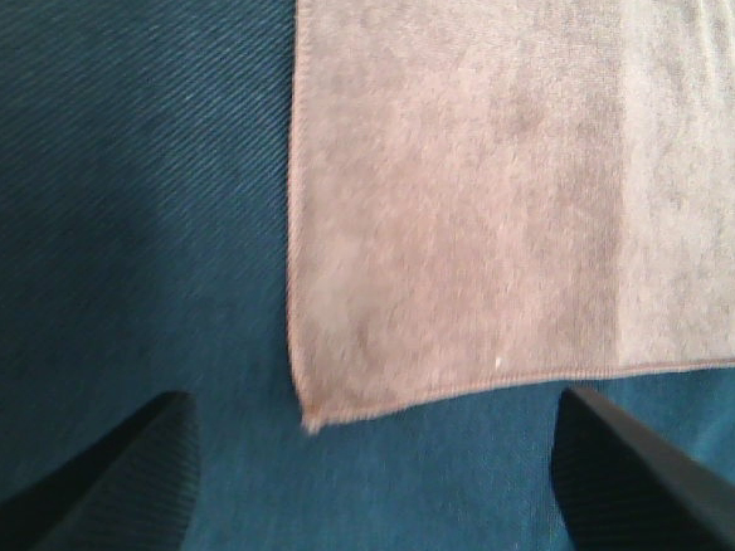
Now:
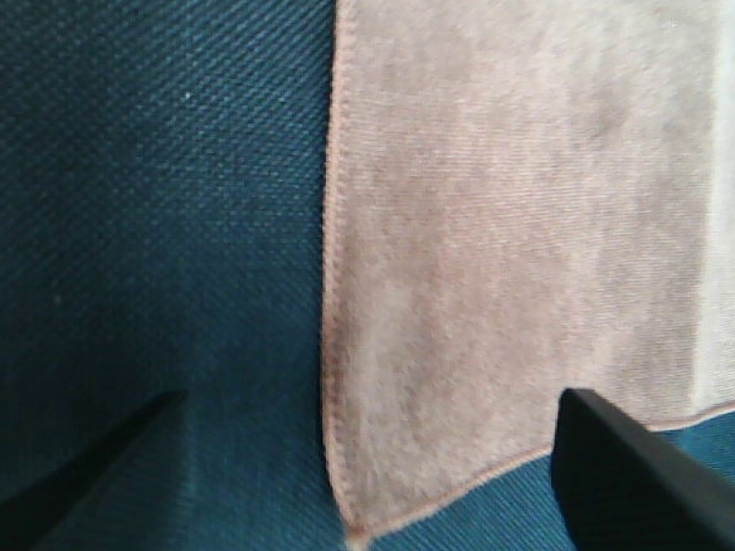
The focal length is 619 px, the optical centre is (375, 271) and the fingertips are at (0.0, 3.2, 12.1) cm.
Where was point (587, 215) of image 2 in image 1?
[510, 195]
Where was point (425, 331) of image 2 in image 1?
[372, 276]
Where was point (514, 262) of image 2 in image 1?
[447, 228]
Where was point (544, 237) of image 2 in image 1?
[472, 210]
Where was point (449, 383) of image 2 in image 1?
[393, 317]
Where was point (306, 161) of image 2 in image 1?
[274, 145]
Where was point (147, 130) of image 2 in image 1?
[159, 121]
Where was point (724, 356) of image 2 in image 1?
[656, 323]
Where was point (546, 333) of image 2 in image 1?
[479, 288]
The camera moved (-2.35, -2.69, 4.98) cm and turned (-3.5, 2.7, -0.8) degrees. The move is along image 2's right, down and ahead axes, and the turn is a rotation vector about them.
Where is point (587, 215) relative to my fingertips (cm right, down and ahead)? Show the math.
Match in image 1: (510, 195)
Lens distortion: small
With the camera's turn undone = (510, 195) rotated by (3.5, -2.7, 0.8) degrees = (482, 159)
Parallax in x = 482 − 587 = -105 px
Pixels from centre = 482 − 375 = 107 px
Depth = (focal length × move right − pixels from centre × move ahead) ÷ parallax = (619 × (-2.35) − 107 × 4.98) ÷ (-105) = (-1454.65 − 532.86) ÷ (-105) = -1987.51 ÷ (-105) = 18.9 cm
Right of the camera = (x − centre x) × depth ÷ focal length = (587 − 375) × 18.9 ÷ 619 = 6.5 cm
Down from the camera = (y − centre y) × depth ÷ focal length = (215 − 271) × 18.9 ÷ 619 = -1.7 cm
From the fingertips = (right, down, depth) − fingertips = (6.5, -1.7, 18.9) − (0.0, 3.2, 12.1) = (6.5, -4.9, 6.8) cm
Is that point where the fingertips would close? no
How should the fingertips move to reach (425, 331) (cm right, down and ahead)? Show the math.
Match in image 1: (372, 276)
Lens distortion: small
With the camera's turn undone = (372, 276) rotated by (3.5, -2.7, 0.8) degrees = (343, 238)
Parallax in y = 238 − 331 = -93 px
Pixels from centre = 238 − 271 = -33 px
Depth = (focal length × move down − pixels from centre × move ahead) ÷ parallax = (619 × (-2.69) − (-33) × 4.98) ÷ (-93) = (-1665.11 − (-164.34)) ÷ (-93) = -1500.77 ÷ (-93) = 16.1 cm
Right of the camera = (x − centre x) × depth ÷ focal length = (425 − 375) × 16.1 ÷ 619 = 1.3 cm
Down from the camera = (y − centre y) × depth ÷ focal length = (331 − 271) × 16.1 ÷ 619 = 1.6 cm
From the fingertips = (right, down, depth) − fingertips = (1.3, 1.6, 16.1) − (0.0, 3.2, 12.1) = (1.3, -1.6, 4.0) cm
Is that point where the fingertips would close? no
